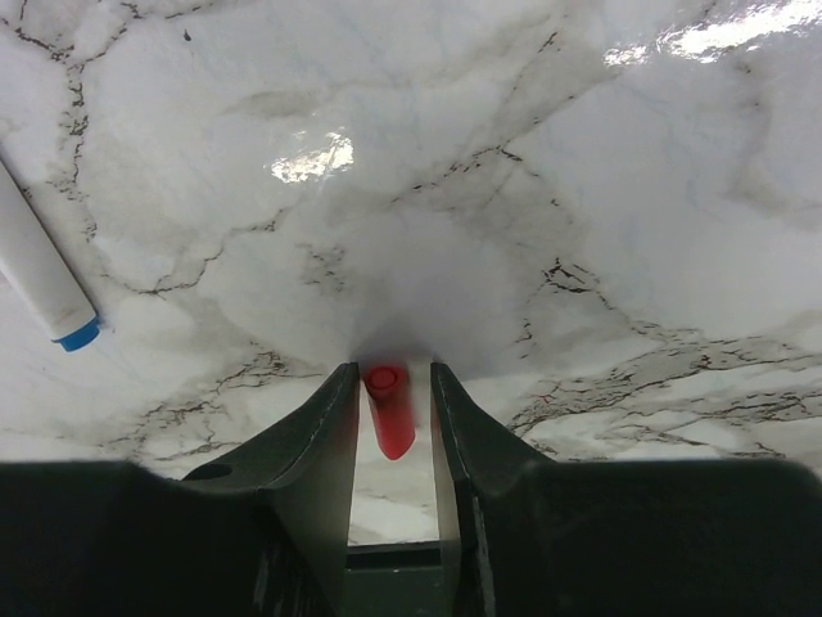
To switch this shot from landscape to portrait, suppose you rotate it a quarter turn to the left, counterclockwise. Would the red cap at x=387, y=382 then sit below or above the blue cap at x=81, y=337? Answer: above
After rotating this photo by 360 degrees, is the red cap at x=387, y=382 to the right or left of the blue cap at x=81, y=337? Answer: right
